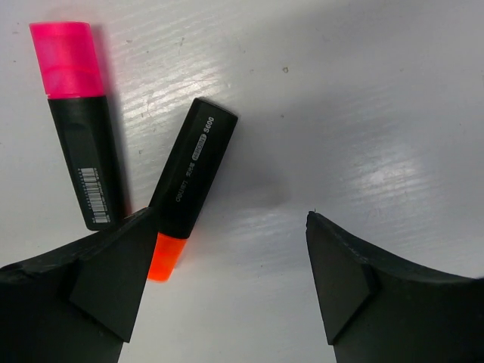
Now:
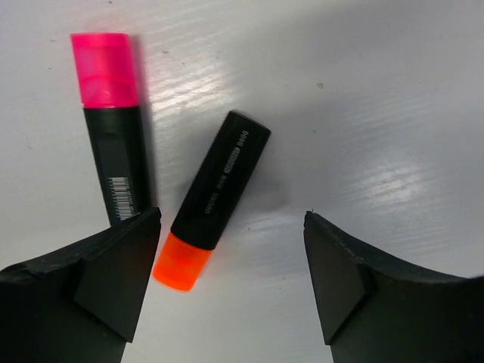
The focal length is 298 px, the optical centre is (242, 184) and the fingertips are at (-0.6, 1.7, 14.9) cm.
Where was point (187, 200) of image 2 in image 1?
[158, 189]
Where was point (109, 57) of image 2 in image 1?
[70, 47]
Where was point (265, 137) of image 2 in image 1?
[232, 123]
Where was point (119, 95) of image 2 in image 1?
[83, 85]
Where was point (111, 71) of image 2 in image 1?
[74, 61]
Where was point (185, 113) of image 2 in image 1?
[153, 102]
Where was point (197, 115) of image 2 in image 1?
[165, 104]
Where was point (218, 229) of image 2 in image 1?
[191, 217]
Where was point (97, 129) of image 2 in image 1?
[64, 120]
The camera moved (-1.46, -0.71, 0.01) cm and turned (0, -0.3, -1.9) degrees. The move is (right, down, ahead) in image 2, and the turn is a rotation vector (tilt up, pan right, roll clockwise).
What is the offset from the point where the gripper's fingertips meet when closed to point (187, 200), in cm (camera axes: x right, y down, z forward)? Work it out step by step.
Match in image 1: (158, 189)
Lens distortion: small
Without the rotation = (158, 189) rotated by (0, 0.3, 1.9) degrees = (160, 186)
Shift in x = 160 − 187 = -27 px
Pixels from centre = 160 − 242 = -82 px
Depth = (focal length × move right − pixels from centre × move ahead) / shift = (298 × (-1.46) − (-82) × 0.01) / (-27) = (-435.08 − (-0.82)) / (-27) = -434.26 / (-27) = 16.1 cm
Right of the camera = (x − centre x) × depth / focal length = (187 − 242) × 16.1 / 298 = -3.0 cm
Down from the camera = (y − centre y) × depth / focal length = (200 − 184) × 16.1 / 298 = 0.9 cm
From the fingertips = (right, down, depth) − fingertips = (-3.0, 0.9, 16.1) − (-0.6, 1.7, 14.9) = (-2.4, -0.8, 1.2) cm
If I closed now, would that point be between the fingertips? maybe
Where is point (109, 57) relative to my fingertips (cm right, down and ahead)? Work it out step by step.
Match in image 1: (70, 47)
Lens distortion: small
Without the rotation = (70, 47) rotated by (0, 0.3, 1.9) degrees = (77, 42)
Shift in x = 77 − 109 = -32 px
Pixels from centre = 77 − 242 = -165 px
Depth = (focal length × move right − pixels from centre × move ahead) / shift = (298 × (-1.46) − (-165) × 0.01) / (-32) = (-435.08 − (-1.65)) / (-32) = -433.43 / (-32) = 13.5 cm
Right of the camera = (x − centre x) × depth / focal length = (109 − 242) × 13.5 / 298 = -6.0 cm
Down from the camera = (y − centre y) × depth / focal length = (57 − 184) × 13.5 / 298 = -5.8 cm
From the fingertips = (right, down, depth) − fingertips = (-6.0, -5.8, 13.5) − (-0.6, 1.7, 14.9) = (-5.4, -7.5, -1.4) cm
If I closed now, would that point be between the fingertips? no
